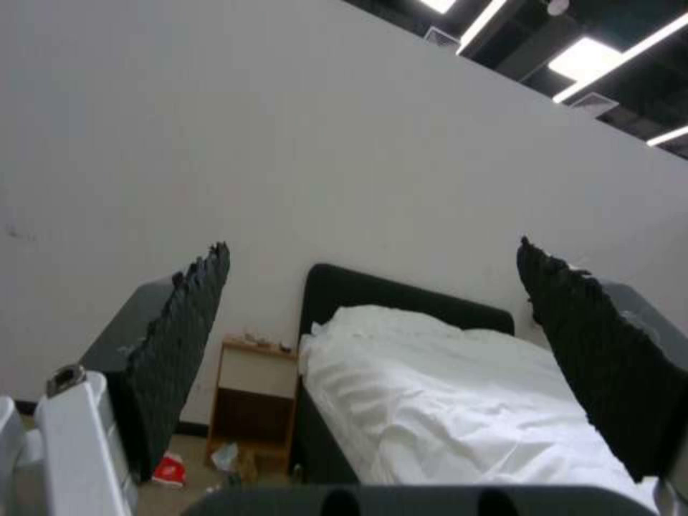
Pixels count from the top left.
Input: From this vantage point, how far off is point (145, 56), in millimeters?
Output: around 1909 mm
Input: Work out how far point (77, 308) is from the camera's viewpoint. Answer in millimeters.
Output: around 1787 mm
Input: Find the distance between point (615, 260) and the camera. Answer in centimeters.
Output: around 282.6 cm
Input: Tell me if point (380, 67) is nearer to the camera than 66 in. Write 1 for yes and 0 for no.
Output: 0
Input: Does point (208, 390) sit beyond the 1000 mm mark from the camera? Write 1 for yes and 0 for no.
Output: 1
